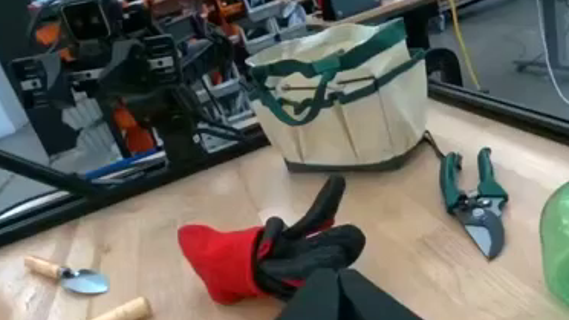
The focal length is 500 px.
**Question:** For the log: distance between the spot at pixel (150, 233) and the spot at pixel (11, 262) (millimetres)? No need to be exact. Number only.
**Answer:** 213

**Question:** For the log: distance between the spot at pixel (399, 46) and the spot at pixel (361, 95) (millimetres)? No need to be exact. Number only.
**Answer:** 63

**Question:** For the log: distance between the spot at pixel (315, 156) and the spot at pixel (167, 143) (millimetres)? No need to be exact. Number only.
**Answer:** 255

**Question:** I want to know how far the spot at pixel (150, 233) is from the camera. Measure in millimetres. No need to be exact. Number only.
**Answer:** 594

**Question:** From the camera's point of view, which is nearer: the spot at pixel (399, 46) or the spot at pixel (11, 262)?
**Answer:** spot at pixel (399, 46)

